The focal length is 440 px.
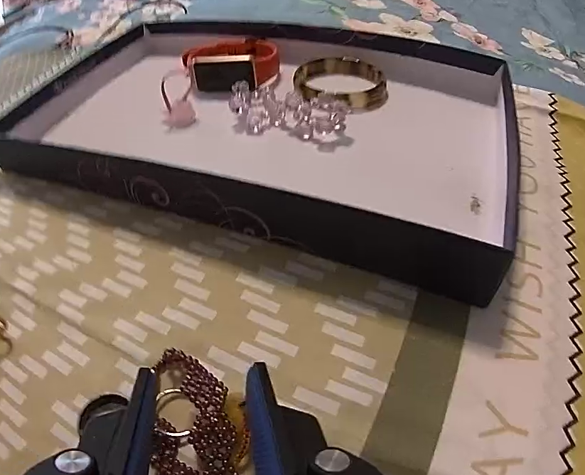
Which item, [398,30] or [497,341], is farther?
[398,30]

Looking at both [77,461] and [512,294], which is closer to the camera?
[77,461]

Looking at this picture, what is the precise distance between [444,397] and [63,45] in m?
0.849

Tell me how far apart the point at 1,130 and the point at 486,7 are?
2.896ft

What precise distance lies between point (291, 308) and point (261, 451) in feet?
0.252

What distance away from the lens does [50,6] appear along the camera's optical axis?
3.073ft

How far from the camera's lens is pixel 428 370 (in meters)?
0.143

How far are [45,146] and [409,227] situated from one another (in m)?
0.184

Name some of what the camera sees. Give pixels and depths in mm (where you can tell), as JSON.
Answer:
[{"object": "dark red beaded bracelet", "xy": [200, 464]}, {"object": "gold ring", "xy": [169, 397]}, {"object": "navy tray", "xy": [267, 215], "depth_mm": 176}, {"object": "patterned cloth", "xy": [125, 279], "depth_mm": 176}]

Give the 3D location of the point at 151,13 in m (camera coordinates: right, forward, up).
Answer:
(-0.280, 0.826, 0.496)

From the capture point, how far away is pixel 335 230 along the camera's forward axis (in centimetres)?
16.7

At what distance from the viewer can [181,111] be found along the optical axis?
25.9 cm

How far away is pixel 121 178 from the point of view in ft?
0.646

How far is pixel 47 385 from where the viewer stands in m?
0.140

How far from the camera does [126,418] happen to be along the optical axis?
0.086 m

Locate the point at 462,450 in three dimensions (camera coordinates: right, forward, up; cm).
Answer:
(5.8, 12.2, -6.6)

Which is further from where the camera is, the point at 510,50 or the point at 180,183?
the point at 510,50

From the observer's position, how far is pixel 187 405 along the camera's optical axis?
13.5cm
